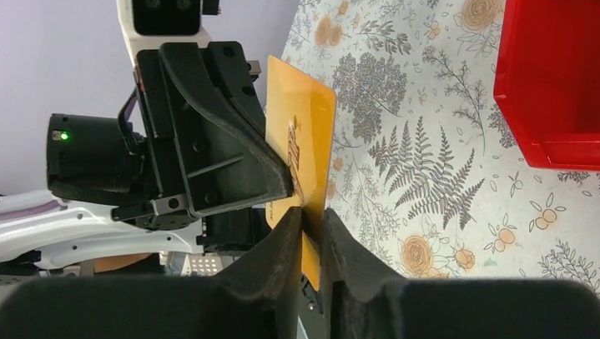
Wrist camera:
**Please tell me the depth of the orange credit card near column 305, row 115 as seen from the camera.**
5.0 inches

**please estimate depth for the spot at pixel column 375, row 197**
16.4 inches

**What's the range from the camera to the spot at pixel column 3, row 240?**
14.4 inches

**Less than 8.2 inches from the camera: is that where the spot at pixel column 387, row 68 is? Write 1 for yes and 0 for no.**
0

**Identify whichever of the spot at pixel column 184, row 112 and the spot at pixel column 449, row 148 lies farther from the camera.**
The spot at pixel column 449, row 148

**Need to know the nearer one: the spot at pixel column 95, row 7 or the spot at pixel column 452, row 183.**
The spot at pixel column 452, row 183

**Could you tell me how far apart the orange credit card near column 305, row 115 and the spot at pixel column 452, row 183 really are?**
9.6 inches

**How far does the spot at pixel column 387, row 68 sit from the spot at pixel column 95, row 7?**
18.4 inches

